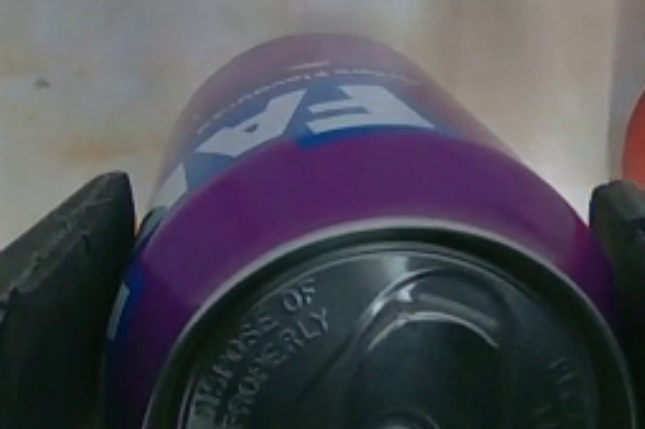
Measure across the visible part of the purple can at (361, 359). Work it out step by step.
True span: about 5.7 cm
Opposite edges: (107, 359), (620, 359)
Apparent span = 620 - 107 = 513 px
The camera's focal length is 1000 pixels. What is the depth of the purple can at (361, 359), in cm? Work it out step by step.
Distance = focal length * true span / apparent span = 1000 * 5.7 / 513 = 11.1 cm
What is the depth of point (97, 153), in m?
0.224
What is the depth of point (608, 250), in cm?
14.0
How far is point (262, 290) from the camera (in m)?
0.101
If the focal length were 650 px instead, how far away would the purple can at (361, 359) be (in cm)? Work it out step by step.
Distance = focal length * true span / apparent span = 650 * 5.7 / 513 = 7.2 cm
